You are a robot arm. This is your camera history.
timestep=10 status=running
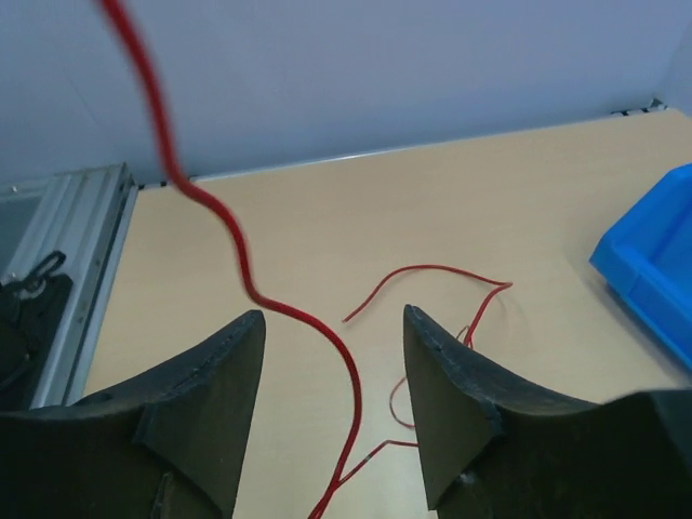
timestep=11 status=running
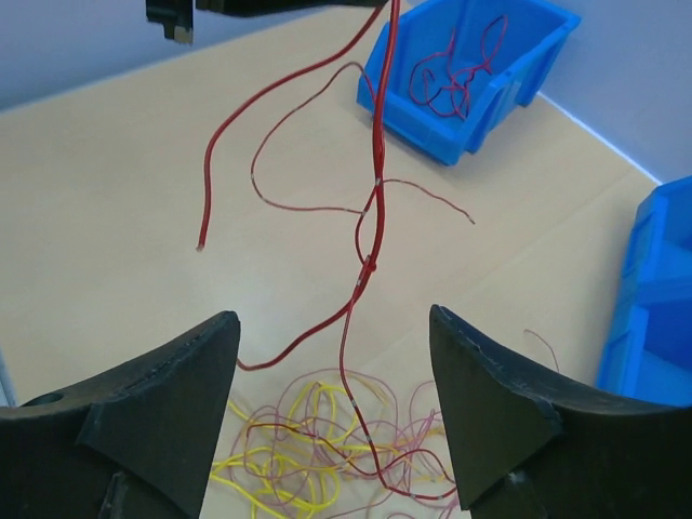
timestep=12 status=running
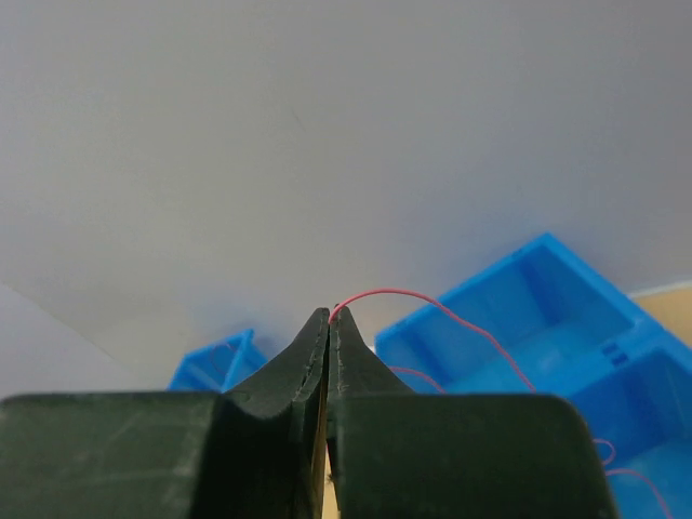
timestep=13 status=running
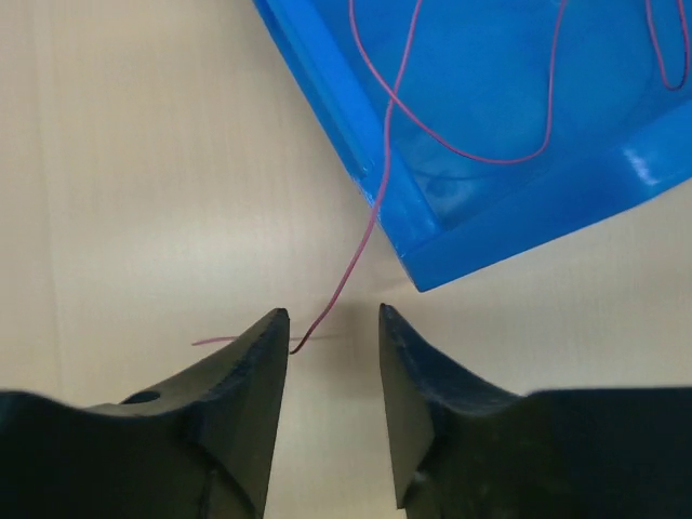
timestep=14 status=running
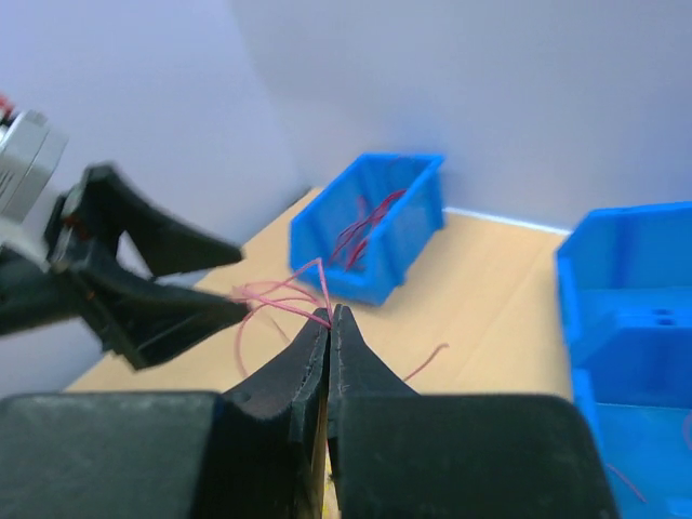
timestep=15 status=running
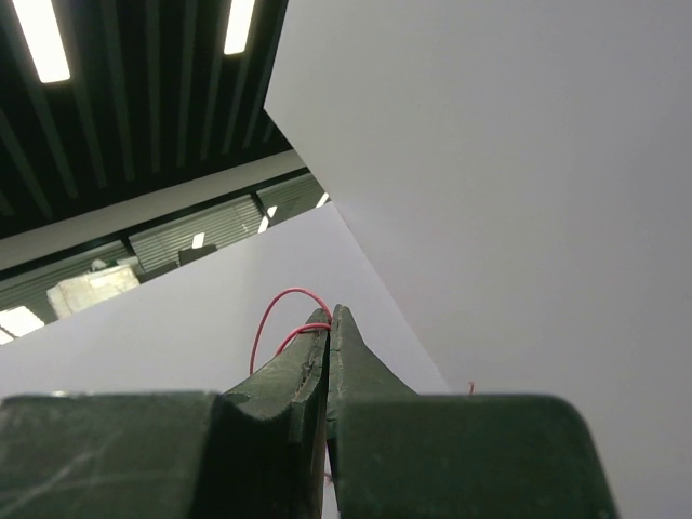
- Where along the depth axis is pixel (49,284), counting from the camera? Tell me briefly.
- It's about 219.2 cm away.
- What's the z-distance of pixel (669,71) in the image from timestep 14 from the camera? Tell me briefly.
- It's 41.1 cm away.
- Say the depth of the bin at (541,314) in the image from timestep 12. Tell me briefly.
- Roughly 45.2 cm.
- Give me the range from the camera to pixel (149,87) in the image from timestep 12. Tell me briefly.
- Roughly 40.6 cm.
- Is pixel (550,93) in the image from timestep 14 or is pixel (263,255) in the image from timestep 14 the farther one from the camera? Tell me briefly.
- Pixel (263,255) in the image from timestep 14.
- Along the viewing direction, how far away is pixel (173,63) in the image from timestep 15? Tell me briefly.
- 183.4 cm.
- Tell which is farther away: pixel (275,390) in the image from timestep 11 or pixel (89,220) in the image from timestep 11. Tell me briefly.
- Looks like pixel (89,220) in the image from timestep 11.
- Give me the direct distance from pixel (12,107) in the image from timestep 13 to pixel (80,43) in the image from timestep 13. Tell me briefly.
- roughly 4.5 cm
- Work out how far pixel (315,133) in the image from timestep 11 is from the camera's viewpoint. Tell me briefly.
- About 53.4 cm from the camera.
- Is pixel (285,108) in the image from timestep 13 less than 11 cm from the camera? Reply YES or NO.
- NO
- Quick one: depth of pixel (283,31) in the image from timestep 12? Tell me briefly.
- 35.1 cm.
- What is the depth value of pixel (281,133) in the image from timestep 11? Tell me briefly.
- Depth: 53.0 cm.
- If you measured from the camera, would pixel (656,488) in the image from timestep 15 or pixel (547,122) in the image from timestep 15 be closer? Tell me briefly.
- It's pixel (547,122) in the image from timestep 15.
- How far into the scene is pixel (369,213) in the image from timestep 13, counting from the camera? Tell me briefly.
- It's about 18.9 cm away.
